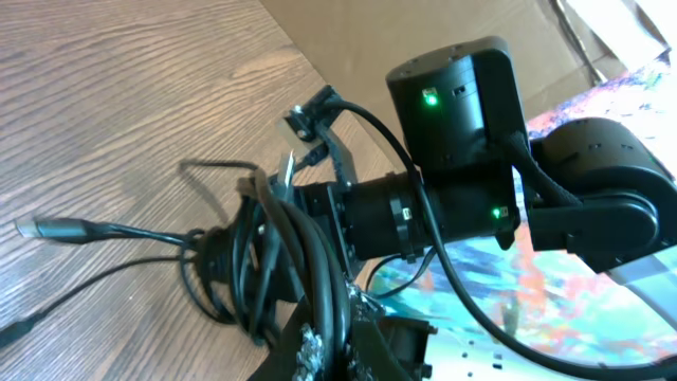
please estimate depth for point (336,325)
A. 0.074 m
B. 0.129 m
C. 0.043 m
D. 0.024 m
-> A
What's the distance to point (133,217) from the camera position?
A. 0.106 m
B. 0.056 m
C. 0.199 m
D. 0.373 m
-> D
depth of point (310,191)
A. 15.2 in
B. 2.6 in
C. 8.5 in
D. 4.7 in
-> C
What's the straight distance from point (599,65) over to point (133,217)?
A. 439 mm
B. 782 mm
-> B
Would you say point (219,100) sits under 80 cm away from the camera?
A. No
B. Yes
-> B
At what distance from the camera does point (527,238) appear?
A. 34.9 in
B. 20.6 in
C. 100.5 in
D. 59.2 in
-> A
